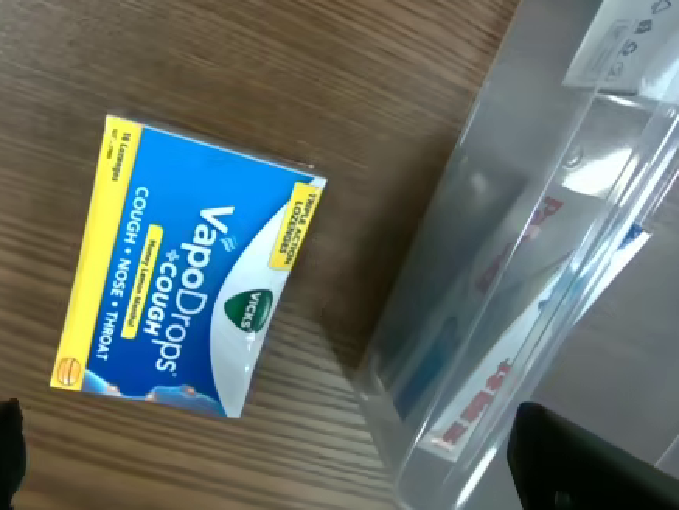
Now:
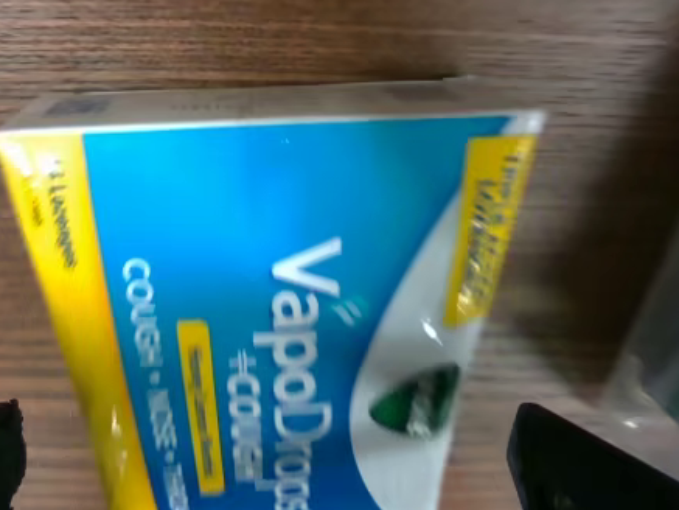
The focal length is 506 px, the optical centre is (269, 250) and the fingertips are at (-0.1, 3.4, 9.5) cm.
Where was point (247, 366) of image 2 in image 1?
[173, 259]
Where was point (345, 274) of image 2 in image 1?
[231, 224]
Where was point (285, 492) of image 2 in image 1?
[166, 352]
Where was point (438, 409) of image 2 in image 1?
[258, 317]
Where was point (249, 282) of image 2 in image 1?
[189, 214]
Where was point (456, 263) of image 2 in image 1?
[280, 236]
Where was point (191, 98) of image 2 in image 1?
[187, 132]
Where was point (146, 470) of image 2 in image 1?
[98, 309]
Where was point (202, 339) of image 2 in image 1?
[158, 238]
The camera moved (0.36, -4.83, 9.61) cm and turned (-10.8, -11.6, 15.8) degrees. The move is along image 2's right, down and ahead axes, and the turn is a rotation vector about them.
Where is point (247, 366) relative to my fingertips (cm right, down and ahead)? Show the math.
Same point in image 1: (173, 259)
Lens distortion: small
With the camera's turn undone = (173, 259) rotated by (10.8, 11.6, -15.8) degrees = (268, 176)
Disparity in y = 176 − 366 = -190 px
Pixels from centre = 176 − 250 = -74 px
Depth = (focal length × move down − pixels from centre × move ahead) / disparity = (506 × (-4.83) − (-74) × 9.61) / (-190) = (-2443.98 − (-711.14)) / (-190) = -1732.84 / (-190) = 9.1 cm
Right of the camera = (x − centre x) × depth / focal length = (247 − 269) × 9.1 / 506 = -0.4 cm
Down from the camera = (y − centre y) × depth / focal length = (366 − 250) × 9.1 / 506 = 2.1 cm
Offset = (right, down, depth) − fingertips = (-0.4, 2.1, 9.1) − (-0.1, 3.4, 9.5) = (-0.3, -1.3, -0.4) cm
If I closed now, would that point be between the fingertips? maybe
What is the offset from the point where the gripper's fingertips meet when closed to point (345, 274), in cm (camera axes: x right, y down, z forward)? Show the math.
Same point in image 1: (231, 224)
Lens distortion: small
With the camera's turn undone = (231, 224) rotated by (10.8, 11.6, -15.8) degrees = (314, 124)
Disparity in y = 124 − 274 = -150 px
Pixels from centre = 124 − 250 = -126 px
Depth = (focal length × move down − pixels from centre × move ahead) / disparity = (506 × (-4.83) − (-126) × 9.61) / (-150) = (-2443.98 − (-1210.86)) / (-150) = -1233.12 / (-150) = 8.2 cm
Right of the camera = (x − centre x) × depth / focal length = (345 − 269) × 8.2 / 506 = 1.2 cm
Down from the camera = (y − centre y) × depth / focal length = (274 − 250) × 8.2 / 506 = 0.4 cm
Offset = (right, down, depth) − fingertips = (1.2, 0.4, 8.2) − (-0.1, 3.4, 9.5) = (1.3, -3.0, -1.3) cm
If I closed now, would that point be between the fingertips? no
